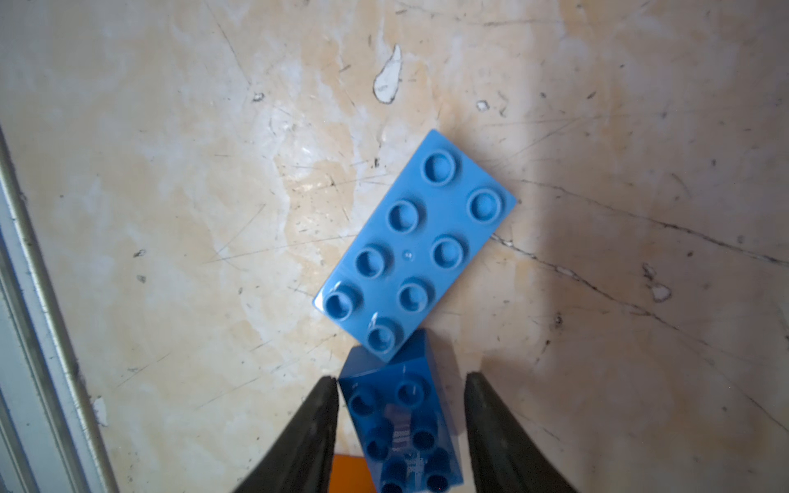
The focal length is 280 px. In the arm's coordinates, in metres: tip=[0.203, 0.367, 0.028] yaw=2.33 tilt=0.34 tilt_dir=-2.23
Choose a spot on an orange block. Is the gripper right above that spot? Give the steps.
Orange block: pixel (343, 468)
Where the gripper would land: (397, 400)
Error right in the picture ≈ -0.024 m
Error up in the picture ≈ -0.042 m
Picture right, in the arm's axes = (cos(yaw), sin(yaw)) = (cos(2.33), sin(2.33)) = (-0.688, 0.725)
Picture up, in the arm's axes = (-sin(yaw), cos(yaw)) = (-0.725, -0.688)
Move = error right × picture right + error up × picture up = -0.024 × (-0.688, 0.725) + (-0.042) × (-0.725, -0.688) = (0.047, 0.011) m
Goal = tip + move = (0.203, 0.367) + (0.047, 0.011) = (0.250, 0.378) m
Distance to move = √(0.047² + 0.011²) = 0.048 m
Lined up (within 0.02 m)? 0.048 ≥ 0.02, so no
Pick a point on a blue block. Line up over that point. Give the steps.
Blue block: pixel (445, 206)
Where the gripper would land: (397, 400)
Error right in the picture ≈ 0.015 m
Error up in the picture ≈ 0.062 m
Picture right, in the arm's axes = (cos(yaw), sin(yaw)) = (cos(2.33), sin(2.33)) = (-0.688, 0.725)
Picture up, in the arm's axes = (-sin(yaw), cos(yaw)) = (-0.725, -0.688)
Move = error right × picture right + error up × picture up = 0.015 × (-0.688, 0.725) + 0.062 × (-0.725, -0.688) = (-0.055, -0.032) m
Goal = tip + move = (0.203, 0.367) + (-0.055, -0.032) = (0.148, 0.335) m
Distance to move = √((-0.055)² + (-0.032)²) = 0.064 m
Lined up before moving (within 0.02 m)? 0.064 ≥ 0.02, so no
